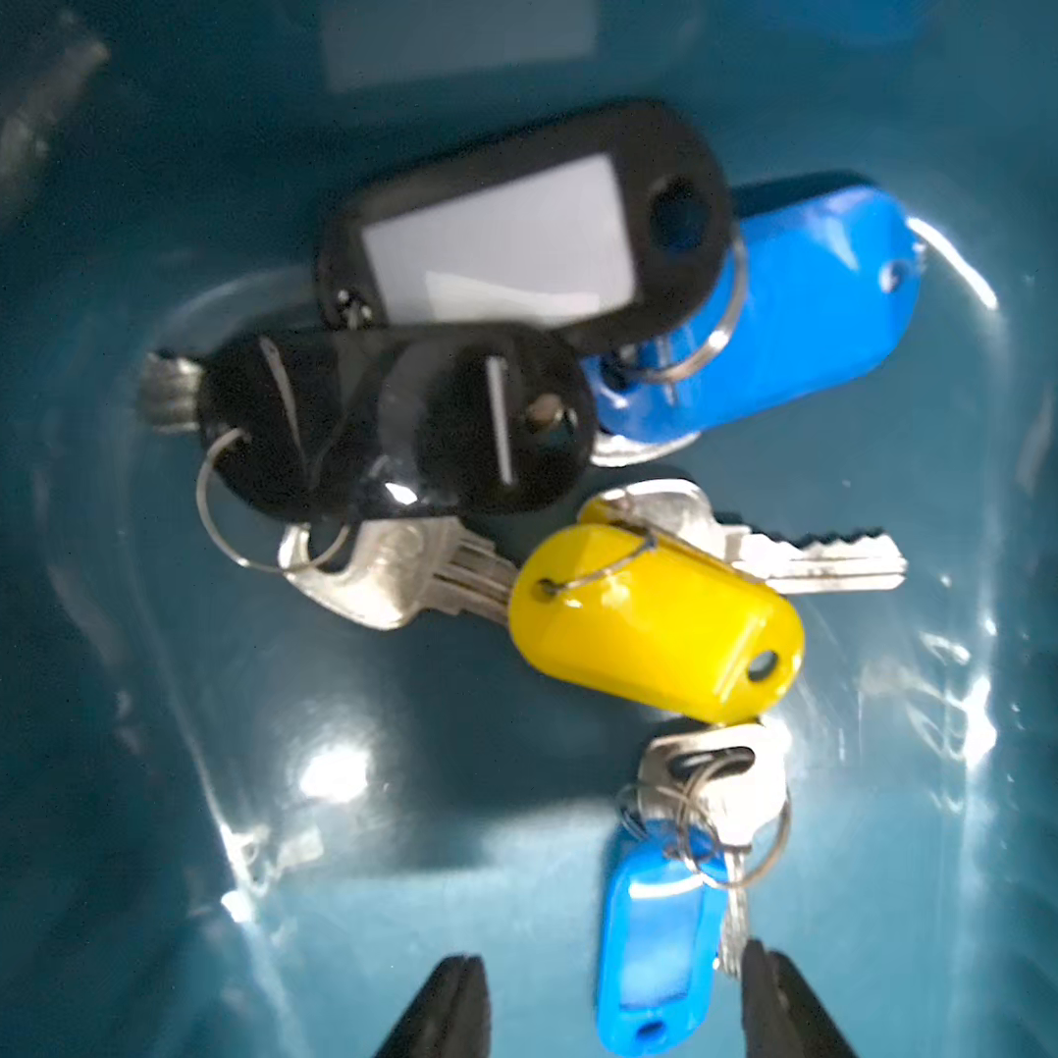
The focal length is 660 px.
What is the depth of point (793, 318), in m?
0.08
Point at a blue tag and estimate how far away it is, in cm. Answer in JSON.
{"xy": [665, 910], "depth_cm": 11.5}
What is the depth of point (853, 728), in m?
0.11
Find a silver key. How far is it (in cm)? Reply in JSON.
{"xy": [822, 566], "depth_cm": 10.2}
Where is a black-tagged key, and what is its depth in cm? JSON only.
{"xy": [410, 423], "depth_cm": 7.9}
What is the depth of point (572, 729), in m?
0.11
